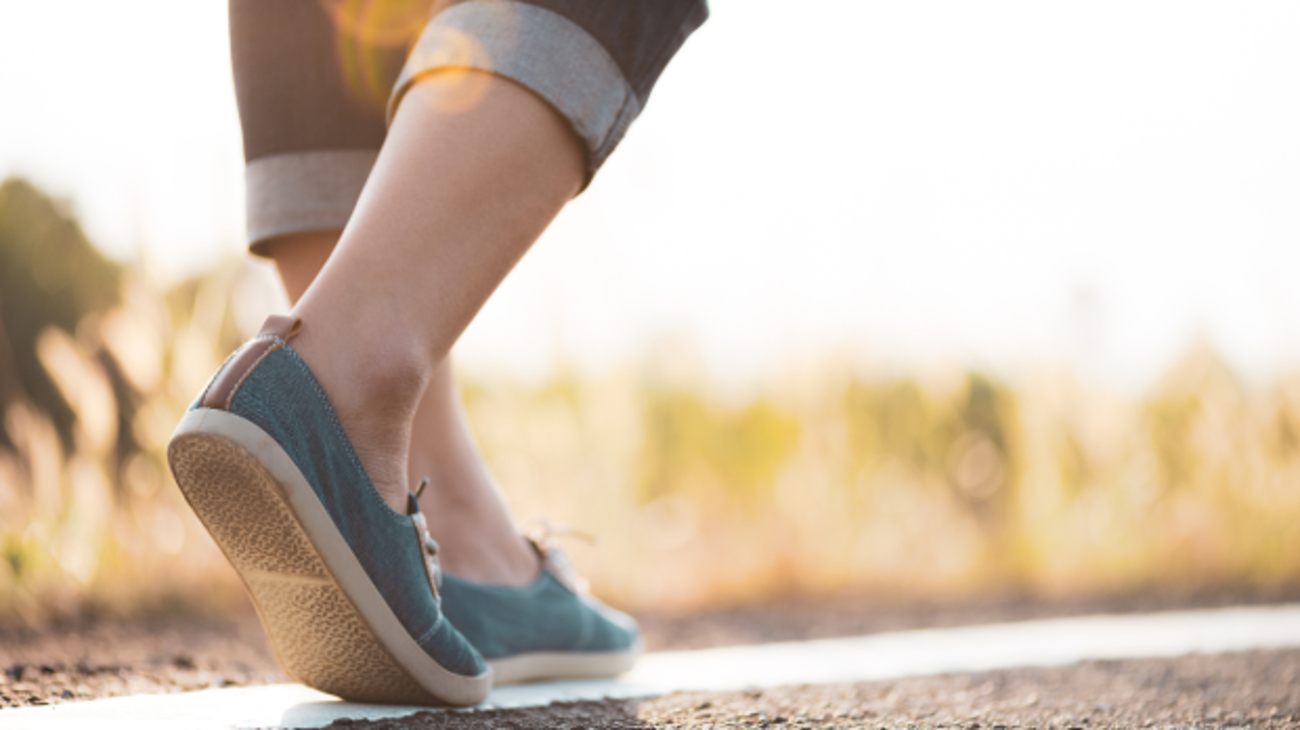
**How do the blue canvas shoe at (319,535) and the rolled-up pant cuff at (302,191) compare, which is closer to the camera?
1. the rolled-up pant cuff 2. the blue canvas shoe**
2

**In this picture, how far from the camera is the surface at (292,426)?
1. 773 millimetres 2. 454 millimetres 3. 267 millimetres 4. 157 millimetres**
1

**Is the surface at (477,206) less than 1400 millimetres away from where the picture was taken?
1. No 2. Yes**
2

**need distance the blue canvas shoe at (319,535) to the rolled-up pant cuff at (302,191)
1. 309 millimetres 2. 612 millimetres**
1

